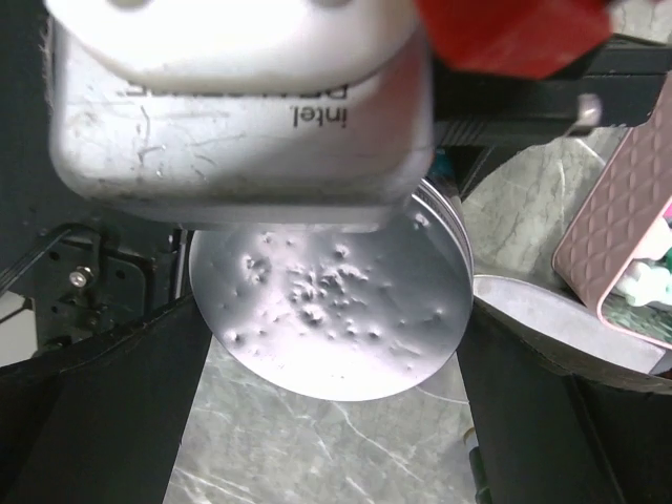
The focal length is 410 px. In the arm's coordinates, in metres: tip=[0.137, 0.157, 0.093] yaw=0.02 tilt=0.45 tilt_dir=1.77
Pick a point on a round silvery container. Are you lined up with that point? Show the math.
Round silvery container: pixel (334, 315)
Spot straight below the gripper: (329, 301)
Offset right in the image ≈ 0.004 m
Offset up in the image ≈ 0.011 m, ignoring height (the point only appears below the landing spot because of the viewpoint)
Image right, in the arm's axes = (cos(yaw), sin(yaw)) = (cos(0.02), sin(0.02)) = (1.000, 0.020)
Image up, in the arm's axes = (-sin(yaw), cos(yaw)) = (-0.020, 1.000)
Move = offset right · image right + offset up · image up = 0.004 · (1.000, 0.020) + 0.011 · (-0.020, 1.000) = (0.004, 0.011) m
New position = tip + move = (0.137, 0.157) + (0.004, 0.011) = (0.141, 0.168) m
Distance to move = √(0.004² + 0.011²) = 0.012 m
Lined up (within 0.02 m)? 0.012 < 0.02, so yes
